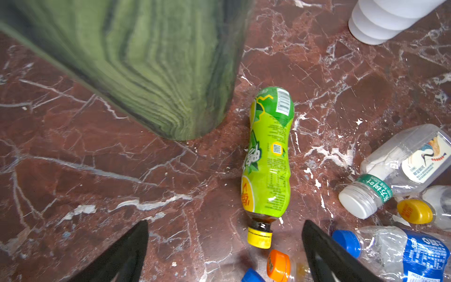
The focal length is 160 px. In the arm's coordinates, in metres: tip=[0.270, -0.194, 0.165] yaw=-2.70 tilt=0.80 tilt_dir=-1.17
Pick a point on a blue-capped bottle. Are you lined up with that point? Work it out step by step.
Blue-capped bottle: pixel (404, 256)
Where the gripper would land, going straight down: (219, 211)
Error right in the picture ≈ 0.239 m
Error up in the picture ≈ -0.050 m
Picture right, in the arm's axes = (cos(yaw), sin(yaw)) = (cos(-2.70), sin(-2.70)) = (-0.904, -0.427)
Picture up, in the arm's axes = (-sin(yaw), cos(yaw)) = (0.427, -0.904)
Move = error right × picture right + error up × picture up = 0.239 × (-0.904, -0.427) + (-0.050) × (0.427, -0.904) = (-0.237, -0.057) m
Target = tip + move = (0.270, -0.194) + (-0.237, -0.057) = (0.033, -0.251) m
Length of the move = √((-0.237)² + (-0.057)²) = 0.244 m
Lined up (within 0.02 m)? 0.244 ≥ 0.02, so no
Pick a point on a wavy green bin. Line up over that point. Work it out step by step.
Wavy green bin: pixel (154, 54)
Where the gripper would land, going straight down: (219, 211)
Error right in the picture ≈ -0.045 m
Error up in the picture ≈ 0.097 m
Picture right, in the arm's axes = (cos(yaw), sin(yaw)) = (cos(-2.70), sin(-2.70)) = (-0.904, -0.427)
Picture up, in the arm's axes = (-sin(yaw), cos(yaw)) = (0.427, -0.904)
Move = error right × picture right + error up × picture up = -0.045 × (-0.904, -0.427) + 0.097 × (0.427, -0.904) = (0.082, -0.068) m
Target = tip + move = (0.270, -0.194) + (0.082, -0.068) = (0.352, -0.262) m
Length of the move = √(0.082² + (-0.068)²) = 0.107 m
Lined up before the move (within 0.02 m)? 0.107 ≥ 0.02, so no
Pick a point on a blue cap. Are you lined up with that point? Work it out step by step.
Blue cap: pixel (345, 237)
Where the gripper would land, going straight down: (219, 211)
Error right in the picture ≈ 0.170 m
Error up in the picture ≈ -0.031 m
Picture right, in the arm's axes = (cos(yaw), sin(yaw)) = (cos(-2.70), sin(-2.70)) = (-0.904, -0.427)
Picture up, in the arm's axes = (-sin(yaw), cos(yaw)) = (0.427, -0.904)
Move = error right × picture right + error up × picture up = 0.170 × (-0.904, -0.427) + (-0.031) × (0.427, -0.904) = (-0.167, -0.045) m
Target = tip + move = (0.270, -0.194) + (-0.167, -0.045) = (0.103, -0.239) m
Length of the move = √((-0.167)² + (-0.045)²) = 0.173 m
Lined up (within 0.02 m)? 0.173 ≥ 0.02, so no
